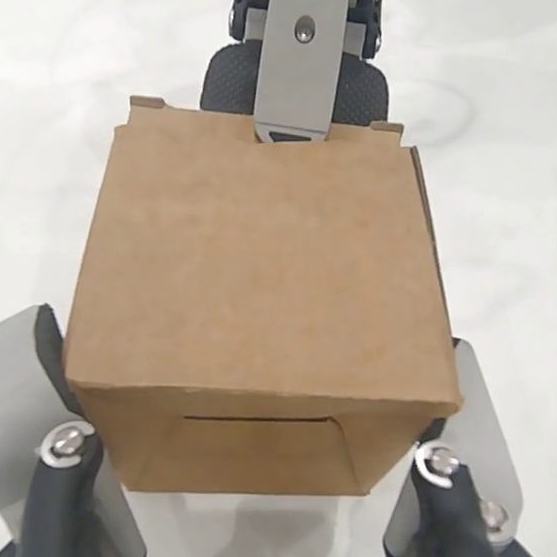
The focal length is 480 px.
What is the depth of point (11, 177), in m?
0.226
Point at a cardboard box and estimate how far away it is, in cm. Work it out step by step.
Position in the image: (258, 334)
Edge pixels: (75, 293), (444, 301)
Span in the image = √((444 − 75)² + (301 − 293)²) = 369 px
True span ≈ 7.6 cm
Depth = focal length × true span ÷ span in the image = 480 × 7.6 ÷ 369 = 9.9 cm
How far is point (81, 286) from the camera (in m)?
0.099
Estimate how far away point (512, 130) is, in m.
0.267
